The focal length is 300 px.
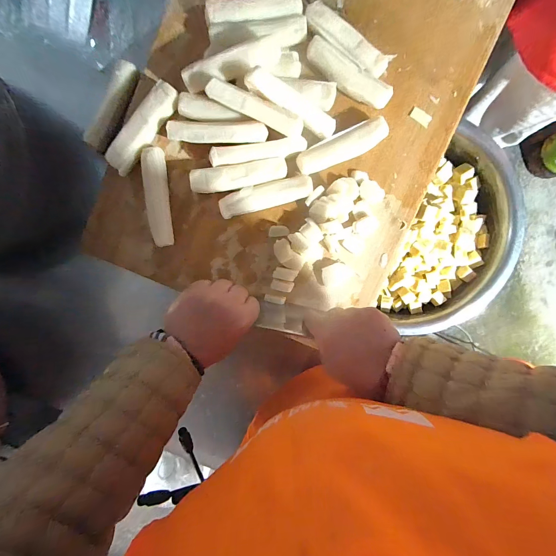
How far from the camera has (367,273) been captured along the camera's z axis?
0.43 meters

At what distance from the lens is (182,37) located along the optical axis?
15.99 inches

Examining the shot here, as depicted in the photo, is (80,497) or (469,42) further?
(469,42)

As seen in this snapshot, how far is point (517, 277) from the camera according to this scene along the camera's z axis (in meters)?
1.21

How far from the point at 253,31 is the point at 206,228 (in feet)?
0.88

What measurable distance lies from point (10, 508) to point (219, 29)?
52.7 centimetres

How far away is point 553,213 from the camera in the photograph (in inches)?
46.51

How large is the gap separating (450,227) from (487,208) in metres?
0.11

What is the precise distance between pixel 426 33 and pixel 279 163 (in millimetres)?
274

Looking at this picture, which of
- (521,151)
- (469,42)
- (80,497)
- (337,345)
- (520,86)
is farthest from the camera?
(521,151)

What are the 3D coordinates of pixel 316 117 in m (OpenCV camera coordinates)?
(0.051, -0.212, 0.392)

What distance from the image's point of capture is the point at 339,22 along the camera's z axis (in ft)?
1.26

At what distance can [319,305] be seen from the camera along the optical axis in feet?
1.45

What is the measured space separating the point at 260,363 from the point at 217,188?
0.29 meters

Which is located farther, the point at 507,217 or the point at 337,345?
the point at 507,217

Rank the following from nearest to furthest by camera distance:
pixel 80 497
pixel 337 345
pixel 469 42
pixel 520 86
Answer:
1. pixel 80 497
2. pixel 337 345
3. pixel 469 42
4. pixel 520 86

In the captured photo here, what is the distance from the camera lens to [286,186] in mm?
408

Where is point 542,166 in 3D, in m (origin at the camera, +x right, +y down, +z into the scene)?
(1.009, -0.427, 1.132)

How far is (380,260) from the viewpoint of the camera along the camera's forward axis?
435mm

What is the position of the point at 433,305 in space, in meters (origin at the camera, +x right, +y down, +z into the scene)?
(0.373, 0.066, 0.711)

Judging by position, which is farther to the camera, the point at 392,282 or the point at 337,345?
the point at 392,282

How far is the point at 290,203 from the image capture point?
0.43 meters

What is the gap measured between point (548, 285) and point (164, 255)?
4.808 ft
